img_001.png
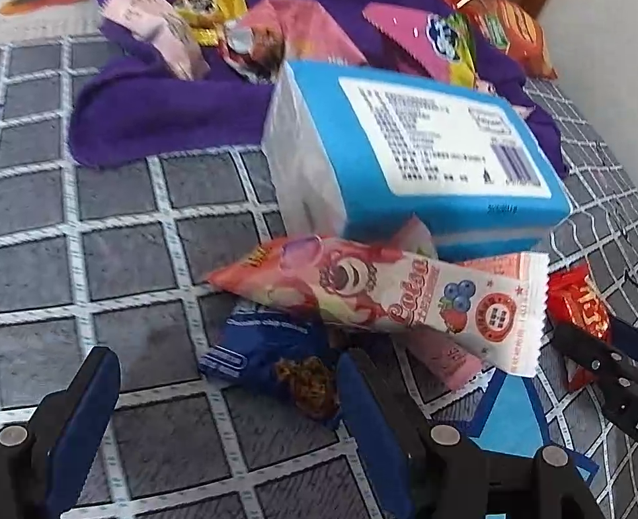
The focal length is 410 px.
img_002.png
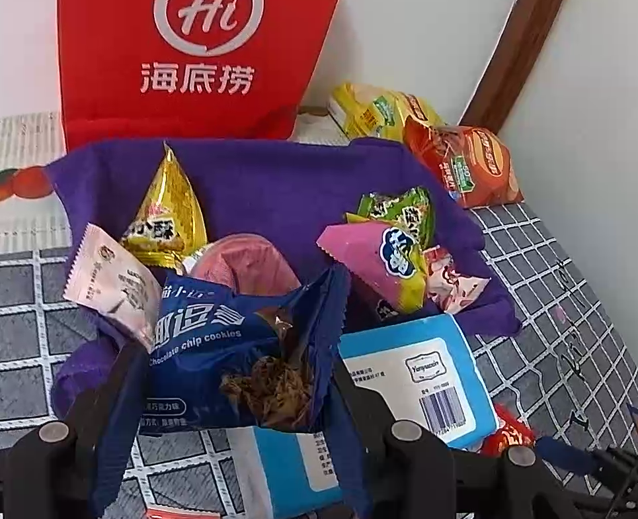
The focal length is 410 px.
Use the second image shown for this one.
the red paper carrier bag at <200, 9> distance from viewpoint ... 24.8 cm
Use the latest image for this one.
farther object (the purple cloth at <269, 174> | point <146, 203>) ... the purple cloth at <269, 174>
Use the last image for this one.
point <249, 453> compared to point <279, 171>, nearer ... point <249, 453>
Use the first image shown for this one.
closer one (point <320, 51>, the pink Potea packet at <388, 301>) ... the pink Potea packet at <388, 301>
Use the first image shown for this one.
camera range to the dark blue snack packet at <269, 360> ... 14.0 cm
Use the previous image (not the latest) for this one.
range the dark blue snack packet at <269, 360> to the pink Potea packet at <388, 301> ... 4.7 cm
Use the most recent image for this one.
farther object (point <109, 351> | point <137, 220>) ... point <137, 220>
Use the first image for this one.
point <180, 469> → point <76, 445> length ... 6.1 cm
